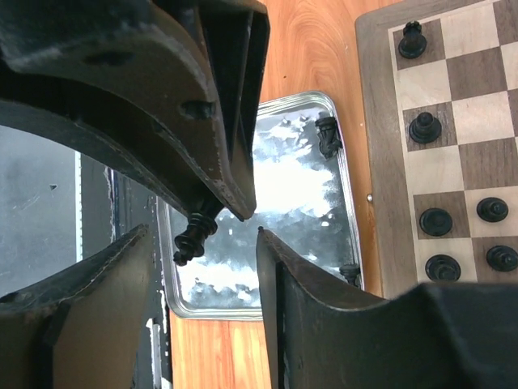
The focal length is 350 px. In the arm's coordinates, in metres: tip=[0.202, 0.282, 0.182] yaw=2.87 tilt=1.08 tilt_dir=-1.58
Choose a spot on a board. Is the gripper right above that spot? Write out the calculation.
Board: at (483, 80)
Going straight down, the gripper lands at: (202, 234)
Gap right in the picture: about 0.135 m
Gap up in the picture: about 0.102 m
Picture right, in the arm's axes = (cos(yaw), sin(yaw)) = (cos(2.87), sin(2.87)) = (-0.963, 0.268)
Picture up, in the arm's axes = (-sin(yaw), cos(yaw)) = (-0.268, -0.963)
Move = gap right * picture right + gap up * picture up = 0.135 * (-0.963, 0.268) + 0.102 * (-0.268, -0.963) = (-0.157, -0.062) m
Target = tip + move = (0.202, 0.282) + (-0.157, -0.062) = (0.045, 0.220) m
Distance to move = sqrt((-0.157)^2 + (-0.062)^2) = 0.169 m
Lined up (within 0.02 m)? 0.169 >= 0.02, so no
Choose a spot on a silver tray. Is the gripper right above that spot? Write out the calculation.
Silver tray: at (304, 200)
Going straight down, the gripper lands at: (202, 234)
Gap right in the picture: about 0.009 m
Gap up in the picture: about 0.032 m
Picture right, in the arm's axes = (cos(yaw), sin(yaw)) = (cos(2.87), sin(2.87)) = (-0.963, 0.268)
Picture up, in the arm's axes = (-sin(yaw), cos(yaw)) = (-0.268, -0.963)
Move = gap right * picture right + gap up * picture up = 0.009 * (-0.963, 0.268) + 0.032 * (-0.268, -0.963) = (-0.017, -0.028) m
Target = tip + move = (0.202, 0.282) + (-0.017, -0.028) = (0.185, 0.254) m
Distance to move = sqrt((-0.017)^2 + (-0.028)^2) = 0.033 m
Lined up (within 0.02 m)? 0.033 >= 0.02, so no
